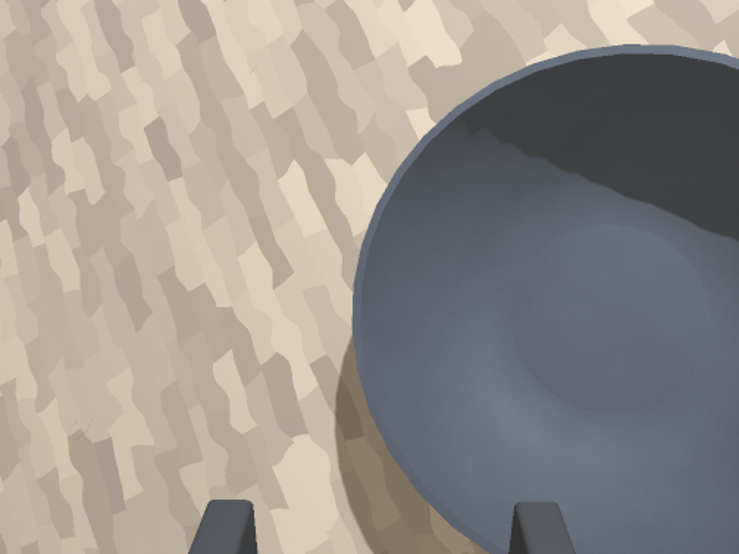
Q1. What distance is the bowl at column 631, row 318 from the camera at? Tell me briefly.
A1. Roughly 203 millimeters.

Q2. Let me know the depth of point column 254, row 102. Tell me briefly.
A2. Depth: 278 millimeters.

Q3. Which one is more distant from the lens: point column 238, row 241 or point column 705, row 313? Tell me briefly.
A3. Point column 238, row 241 is further away.

Q4. How far away from the viewer does point column 647, row 194 sit? Tell me briefly.
A4. Roughly 206 millimeters.

Q5. How far is point column 485, row 206 from where the picture was taken? Tell me briefly.
A5. Its depth is about 218 millimeters.

Q6. What's the distance from my viewpoint to point column 582, row 341? Tell me briefly.
A6. It's roughly 208 millimeters from the lens.

